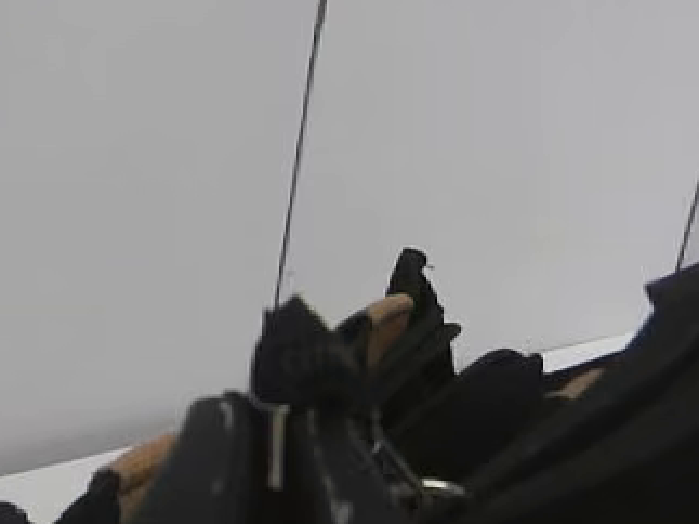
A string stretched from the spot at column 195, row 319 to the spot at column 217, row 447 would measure 20.7 inches.
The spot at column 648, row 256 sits 34.6 inches from the camera.
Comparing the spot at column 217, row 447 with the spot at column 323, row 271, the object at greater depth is the spot at column 323, row 271.
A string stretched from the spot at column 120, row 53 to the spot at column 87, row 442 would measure 9.0 inches.
